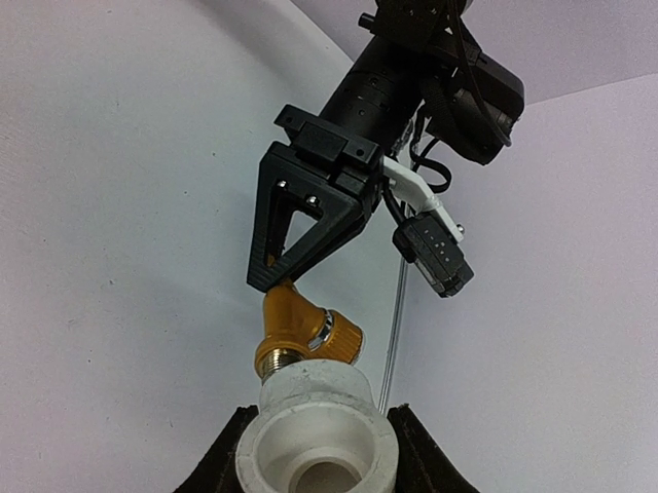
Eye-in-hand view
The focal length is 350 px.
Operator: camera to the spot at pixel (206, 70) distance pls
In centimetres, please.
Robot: 36.5 centimetres
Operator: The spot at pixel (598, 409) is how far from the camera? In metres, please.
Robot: 0.330 metres
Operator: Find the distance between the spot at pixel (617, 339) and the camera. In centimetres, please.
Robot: 34.9 centimetres
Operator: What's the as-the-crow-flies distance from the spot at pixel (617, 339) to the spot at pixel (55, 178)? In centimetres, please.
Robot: 65.9 centimetres
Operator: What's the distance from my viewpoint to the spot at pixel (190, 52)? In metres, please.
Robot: 0.351 metres
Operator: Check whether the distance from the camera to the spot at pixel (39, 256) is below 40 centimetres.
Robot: Yes
